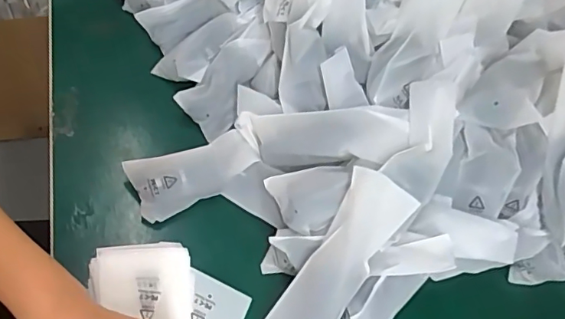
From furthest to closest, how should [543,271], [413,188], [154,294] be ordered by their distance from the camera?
[543,271] > [413,188] > [154,294]

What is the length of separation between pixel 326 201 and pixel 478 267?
0.141 m

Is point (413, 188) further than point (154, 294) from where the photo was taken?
Yes

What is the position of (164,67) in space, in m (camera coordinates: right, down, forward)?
(-0.118, -0.091, 0.493)

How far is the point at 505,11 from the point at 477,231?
199mm

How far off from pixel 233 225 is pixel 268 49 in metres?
0.179

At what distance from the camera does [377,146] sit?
440 millimetres

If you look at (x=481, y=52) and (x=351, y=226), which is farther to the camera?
(x=481, y=52)

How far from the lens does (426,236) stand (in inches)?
17.37

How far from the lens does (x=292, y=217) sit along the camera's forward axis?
41.7 cm

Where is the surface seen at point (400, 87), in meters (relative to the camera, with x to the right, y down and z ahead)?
(0.099, -0.062, 0.465)

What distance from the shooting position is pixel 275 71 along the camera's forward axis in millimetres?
491

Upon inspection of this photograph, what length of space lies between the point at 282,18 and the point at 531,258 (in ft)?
0.988

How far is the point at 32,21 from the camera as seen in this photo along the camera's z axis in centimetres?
91.2

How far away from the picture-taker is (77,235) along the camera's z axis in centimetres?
40.7

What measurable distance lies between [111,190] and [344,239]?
205 millimetres

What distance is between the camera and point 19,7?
1.102m

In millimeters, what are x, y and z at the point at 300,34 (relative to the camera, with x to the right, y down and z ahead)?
(13, -107, 445)

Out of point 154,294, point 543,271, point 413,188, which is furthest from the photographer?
point 543,271

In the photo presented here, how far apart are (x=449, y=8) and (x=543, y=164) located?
15.4cm

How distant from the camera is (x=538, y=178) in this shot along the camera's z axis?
1.540ft

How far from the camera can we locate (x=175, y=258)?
395 millimetres
